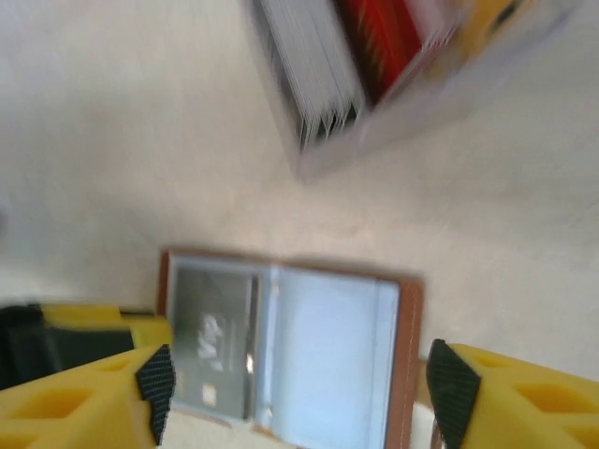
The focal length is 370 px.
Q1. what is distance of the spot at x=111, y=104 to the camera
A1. Around 250 millimetres.

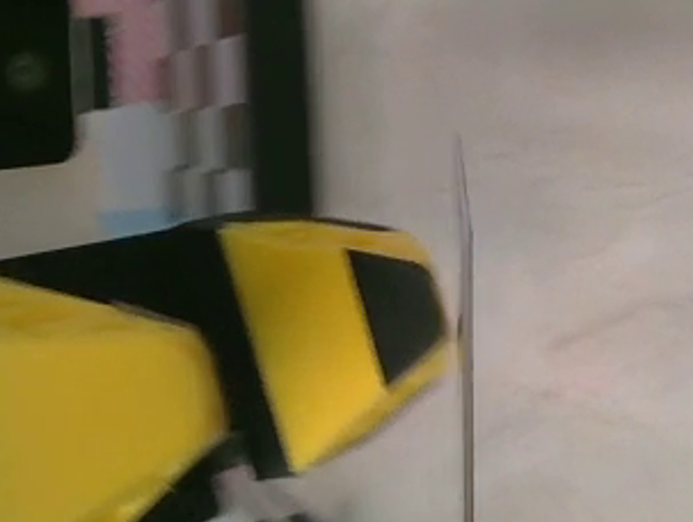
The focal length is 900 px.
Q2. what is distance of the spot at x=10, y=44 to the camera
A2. Around 196 millimetres.

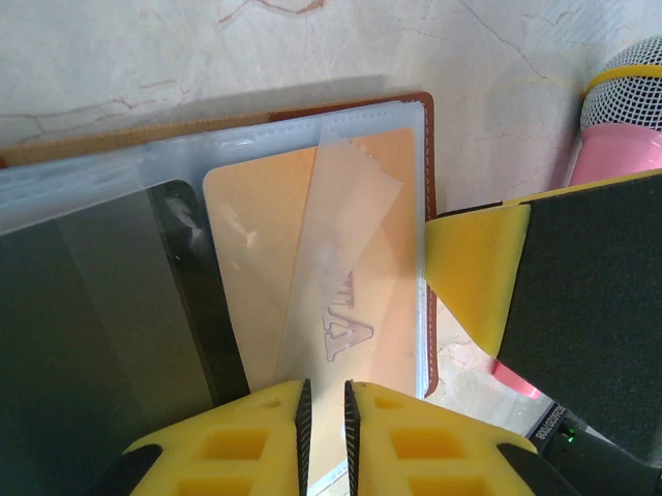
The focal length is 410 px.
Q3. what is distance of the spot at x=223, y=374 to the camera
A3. Around 84 millimetres.

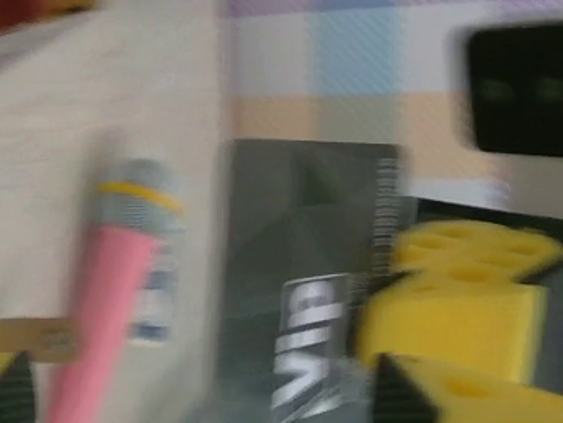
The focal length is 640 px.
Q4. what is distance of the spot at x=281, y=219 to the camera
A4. Around 128 millimetres.

